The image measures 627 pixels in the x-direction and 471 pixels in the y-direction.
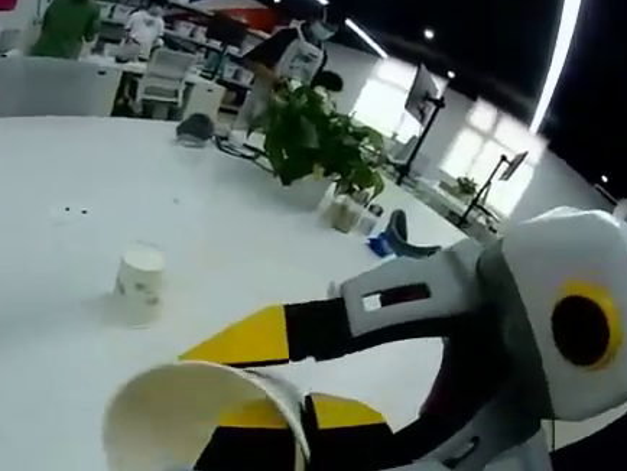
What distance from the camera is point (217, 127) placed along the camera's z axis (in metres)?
1.130

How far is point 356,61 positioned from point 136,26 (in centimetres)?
433.6

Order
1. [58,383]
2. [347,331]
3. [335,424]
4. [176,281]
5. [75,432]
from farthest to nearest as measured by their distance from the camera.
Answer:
1. [176,281]
2. [58,383]
3. [75,432]
4. [347,331]
5. [335,424]

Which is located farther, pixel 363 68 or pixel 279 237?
pixel 363 68

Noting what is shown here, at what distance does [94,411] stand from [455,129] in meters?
5.901

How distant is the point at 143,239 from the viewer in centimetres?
44.7

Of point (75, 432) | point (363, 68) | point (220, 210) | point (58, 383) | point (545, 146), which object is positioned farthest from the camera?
point (363, 68)

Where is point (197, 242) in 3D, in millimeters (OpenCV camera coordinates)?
(-204, 10, 511)

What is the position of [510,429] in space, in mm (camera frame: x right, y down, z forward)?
(84, 79, 89)

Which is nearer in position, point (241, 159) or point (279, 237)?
point (279, 237)

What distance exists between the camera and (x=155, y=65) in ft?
7.527

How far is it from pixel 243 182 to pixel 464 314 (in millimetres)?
791

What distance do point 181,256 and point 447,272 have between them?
43.5 centimetres

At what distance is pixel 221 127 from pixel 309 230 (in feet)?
2.169

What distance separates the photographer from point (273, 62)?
147.1 cm

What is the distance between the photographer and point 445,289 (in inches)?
4.53

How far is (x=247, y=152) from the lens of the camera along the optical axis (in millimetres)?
1083

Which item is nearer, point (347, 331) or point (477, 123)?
point (347, 331)

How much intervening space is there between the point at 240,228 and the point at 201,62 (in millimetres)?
4183

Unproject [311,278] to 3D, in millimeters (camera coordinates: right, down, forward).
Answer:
(-4, 81, 581)

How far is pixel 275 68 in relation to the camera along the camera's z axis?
58.29 inches

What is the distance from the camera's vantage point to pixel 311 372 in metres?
0.382

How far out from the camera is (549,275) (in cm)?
7.6
